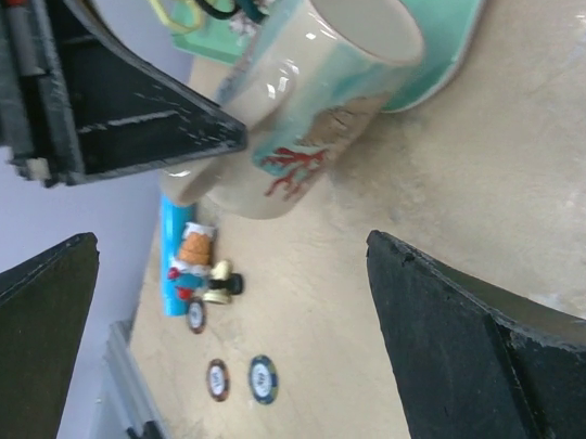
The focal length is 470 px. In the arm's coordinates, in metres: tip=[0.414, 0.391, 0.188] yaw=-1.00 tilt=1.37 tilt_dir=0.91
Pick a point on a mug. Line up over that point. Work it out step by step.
Mug: at (318, 82)
Where the gripper would land: (520, 300)
Offset right in the picture ≈ -0.015 m
Offset up in the picture ≈ 0.097 m
Picture right, in the arm's axes = (cos(yaw), sin(yaw)) = (cos(-1.00), sin(-1.00)) = (0.540, -0.841)
Picture up, in the arm's axes = (-sin(yaw), cos(yaw)) = (0.841, 0.540)
Move = offset right · picture right + offset up · picture up = -0.015 · (0.540, -0.841) + 0.097 · (0.841, 0.540) = (0.073, 0.065) m
New position = tip + move = (0.414, 0.391) + (0.073, 0.065) = (0.487, 0.456) m
Length of the move = √(0.073² + 0.065²) = 0.098 m
Already lined up (within 0.02 m)? 0.098 ≥ 0.02, so no
